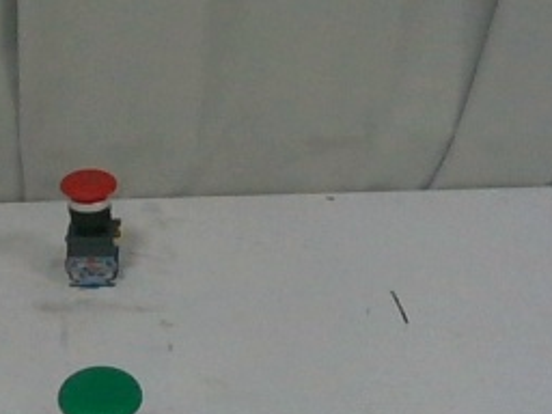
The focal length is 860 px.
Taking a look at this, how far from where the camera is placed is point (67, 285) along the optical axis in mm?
591

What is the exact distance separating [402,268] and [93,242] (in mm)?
224

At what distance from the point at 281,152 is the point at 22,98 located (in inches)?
8.28

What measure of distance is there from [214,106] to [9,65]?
6.27 inches

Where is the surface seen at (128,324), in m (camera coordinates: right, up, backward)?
(-0.097, -0.078, -0.558)

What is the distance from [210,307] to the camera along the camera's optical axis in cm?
58.3

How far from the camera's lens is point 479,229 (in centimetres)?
70.3

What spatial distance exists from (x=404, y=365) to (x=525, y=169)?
0.276m

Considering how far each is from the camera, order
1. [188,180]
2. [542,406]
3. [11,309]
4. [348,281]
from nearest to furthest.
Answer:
[542,406], [11,309], [348,281], [188,180]

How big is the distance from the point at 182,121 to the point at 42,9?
141 millimetres

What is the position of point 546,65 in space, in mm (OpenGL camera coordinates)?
(197, 104, -689)

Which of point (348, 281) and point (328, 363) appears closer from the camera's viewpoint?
point (328, 363)

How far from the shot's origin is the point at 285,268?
24.88 inches

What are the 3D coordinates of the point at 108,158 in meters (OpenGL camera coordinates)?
(-0.134, 0.039, -0.681)

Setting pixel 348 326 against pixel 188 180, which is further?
pixel 188 180

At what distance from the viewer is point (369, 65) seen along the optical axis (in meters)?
0.669

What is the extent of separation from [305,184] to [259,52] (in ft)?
0.429

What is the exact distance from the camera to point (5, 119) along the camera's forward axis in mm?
640

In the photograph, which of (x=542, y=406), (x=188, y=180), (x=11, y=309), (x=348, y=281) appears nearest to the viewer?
(x=542, y=406)

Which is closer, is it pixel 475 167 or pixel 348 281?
pixel 348 281

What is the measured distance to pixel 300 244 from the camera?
665 mm

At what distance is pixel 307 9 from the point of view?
633 millimetres

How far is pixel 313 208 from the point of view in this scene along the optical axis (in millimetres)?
719
